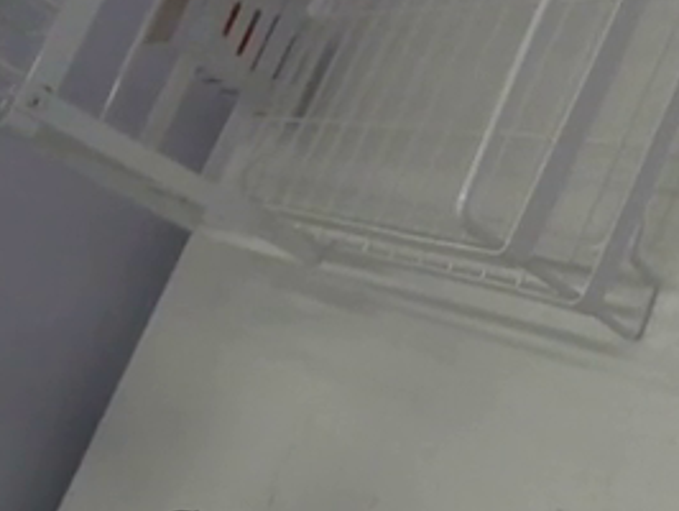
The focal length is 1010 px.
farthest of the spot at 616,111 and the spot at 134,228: The spot at 134,228
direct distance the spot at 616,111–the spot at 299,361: 26.7 centimetres
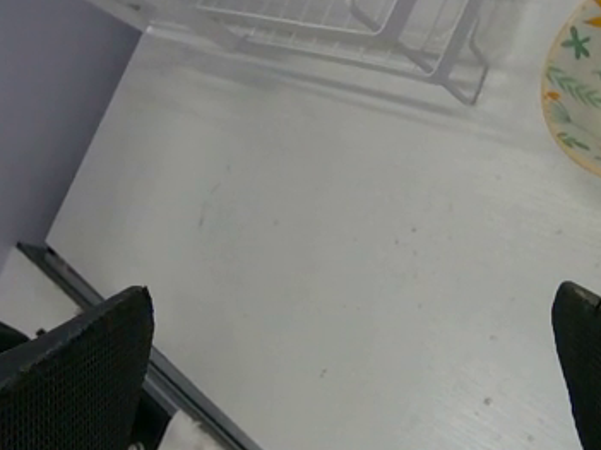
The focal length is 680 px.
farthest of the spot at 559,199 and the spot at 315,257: The spot at 315,257
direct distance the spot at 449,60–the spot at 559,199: 10.8 centimetres
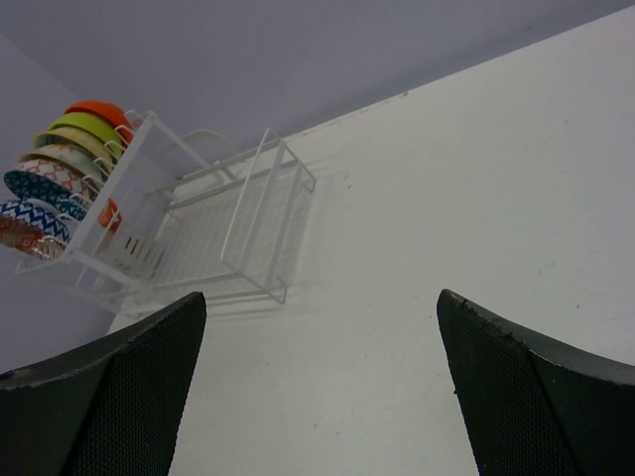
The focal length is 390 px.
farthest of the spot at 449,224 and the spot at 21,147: The spot at 21,147
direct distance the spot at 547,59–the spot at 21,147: 98.2 centimetres
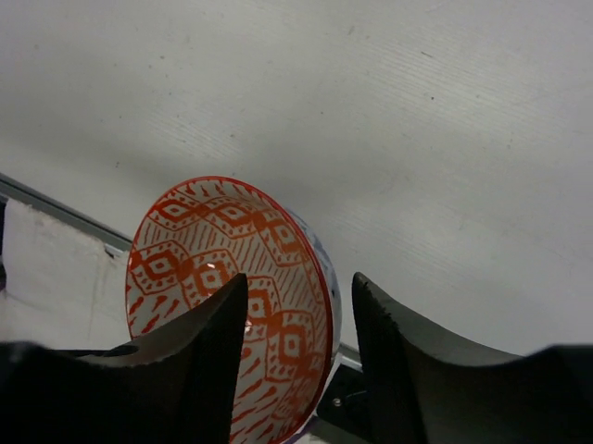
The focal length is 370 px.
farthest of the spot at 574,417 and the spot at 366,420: The spot at 366,420
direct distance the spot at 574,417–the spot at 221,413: 8.8 centimetres
